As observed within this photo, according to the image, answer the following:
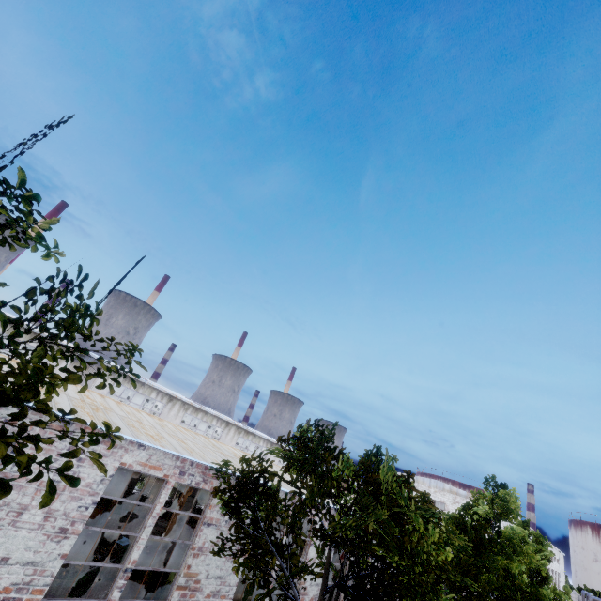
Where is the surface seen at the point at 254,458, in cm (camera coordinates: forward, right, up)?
(837, -127, -441)

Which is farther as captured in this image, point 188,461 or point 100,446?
point 188,461

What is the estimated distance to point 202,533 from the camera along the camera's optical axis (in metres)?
10.4

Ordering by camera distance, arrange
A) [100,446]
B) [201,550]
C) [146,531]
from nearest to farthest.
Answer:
[100,446], [146,531], [201,550]

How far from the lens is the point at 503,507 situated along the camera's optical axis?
1888cm

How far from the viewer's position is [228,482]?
7594 millimetres

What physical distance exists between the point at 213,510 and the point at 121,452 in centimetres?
415

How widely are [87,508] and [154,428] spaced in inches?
153

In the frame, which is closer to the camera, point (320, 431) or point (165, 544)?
point (320, 431)

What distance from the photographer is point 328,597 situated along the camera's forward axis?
52.4 ft

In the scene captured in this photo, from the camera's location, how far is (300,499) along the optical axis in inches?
287

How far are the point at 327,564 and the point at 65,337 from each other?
346 inches

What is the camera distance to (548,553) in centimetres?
2575

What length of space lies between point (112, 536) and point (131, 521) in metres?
3.30

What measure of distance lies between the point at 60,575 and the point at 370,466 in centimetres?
1155

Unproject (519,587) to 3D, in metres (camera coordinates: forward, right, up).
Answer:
(12.83, 9.36, -12.25)

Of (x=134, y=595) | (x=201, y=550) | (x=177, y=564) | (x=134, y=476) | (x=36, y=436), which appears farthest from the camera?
(x=134, y=476)

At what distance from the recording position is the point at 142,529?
9.19 m

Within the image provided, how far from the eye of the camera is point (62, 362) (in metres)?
25.6

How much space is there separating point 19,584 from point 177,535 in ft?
21.3

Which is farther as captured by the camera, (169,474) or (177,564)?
(177,564)

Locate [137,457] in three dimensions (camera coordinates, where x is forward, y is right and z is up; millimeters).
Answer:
(9180, -4977, -4805)

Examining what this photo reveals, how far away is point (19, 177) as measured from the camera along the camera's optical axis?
9.96 ft
